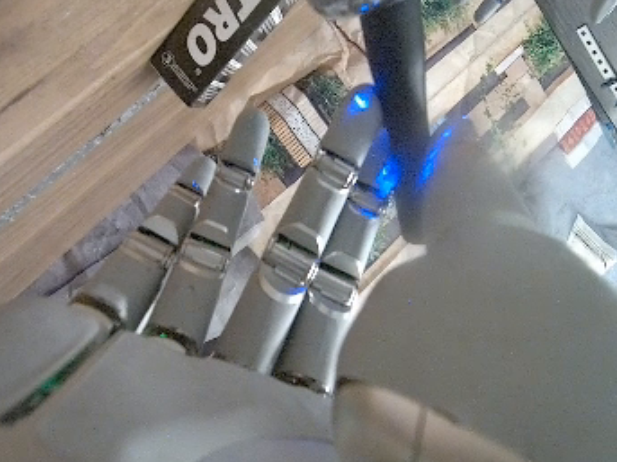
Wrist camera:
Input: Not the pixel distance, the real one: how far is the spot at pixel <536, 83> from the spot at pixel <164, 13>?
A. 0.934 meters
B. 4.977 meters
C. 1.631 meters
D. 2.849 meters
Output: A. 0.934 meters
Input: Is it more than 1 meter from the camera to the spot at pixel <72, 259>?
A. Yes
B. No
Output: B. No
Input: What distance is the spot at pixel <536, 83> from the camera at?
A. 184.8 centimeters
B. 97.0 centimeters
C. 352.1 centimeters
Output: B. 97.0 centimeters
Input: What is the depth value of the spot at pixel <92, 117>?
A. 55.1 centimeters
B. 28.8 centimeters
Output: B. 28.8 centimeters
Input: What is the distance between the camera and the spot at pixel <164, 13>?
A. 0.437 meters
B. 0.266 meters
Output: B. 0.266 meters
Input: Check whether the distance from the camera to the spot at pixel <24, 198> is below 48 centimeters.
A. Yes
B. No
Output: A. Yes
